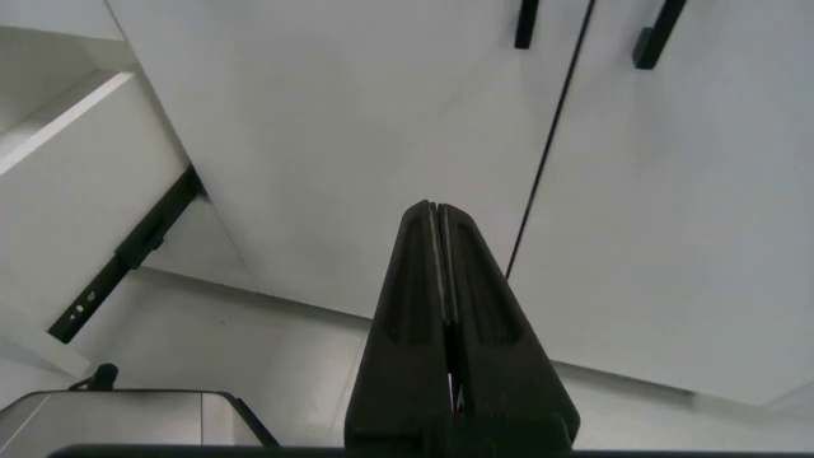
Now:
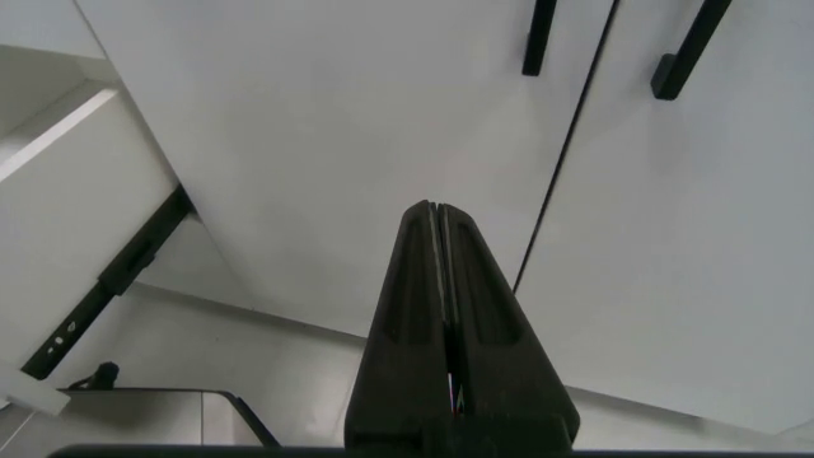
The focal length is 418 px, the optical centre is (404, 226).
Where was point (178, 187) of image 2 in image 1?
[189, 168]
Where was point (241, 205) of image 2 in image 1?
[249, 185]
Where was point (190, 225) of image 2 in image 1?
[198, 207]
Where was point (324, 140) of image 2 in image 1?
[330, 118]
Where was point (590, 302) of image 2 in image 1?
[583, 275]
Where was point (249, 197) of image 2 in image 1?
[257, 177]
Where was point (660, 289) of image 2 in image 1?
[649, 260]
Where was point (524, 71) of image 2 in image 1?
[516, 45]
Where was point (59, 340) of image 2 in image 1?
[79, 308]
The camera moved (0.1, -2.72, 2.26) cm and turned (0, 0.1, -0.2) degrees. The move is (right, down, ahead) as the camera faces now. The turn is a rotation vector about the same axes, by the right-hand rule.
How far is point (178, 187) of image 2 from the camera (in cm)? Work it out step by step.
Same point in image 1: (189, 168)
Lens distortion: small
Without the rotation = (189, 168) rotated by (0, -0.1, 0.2) degrees = (188, 167)
Disparity in y = 167 - 187 = -20 px
Pixels from centre = 167 - 226 = -59 px
Depth = (focal length × move down - pixels from centre × move ahead) / disparity = (418 × (-2.72) - (-59) × 2.26) / (-20) = (-1136.96 - (-133.34)) / (-20) = -1003.62 / (-20) = 50.2 cm
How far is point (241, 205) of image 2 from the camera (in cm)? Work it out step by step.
Same point in image 1: (249, 185)
Lens distortion: small
Without the rotation = (249, 185) rotated by (0, -0.1, 0.2) degrees = (248, 184)
Disparity in y = 184 - 205 = -21 px
Pixels from centre = 184 - 226 = -42 px
Depth = (focal length × move down - pixels from centre × move ahead) / disparity = (418 × (-2.72) - (-42) × 2.26) / (-21) = (-1136.96 - (-94.92)) / (-21) = -1042.04 / (-21) = 49.6 cm
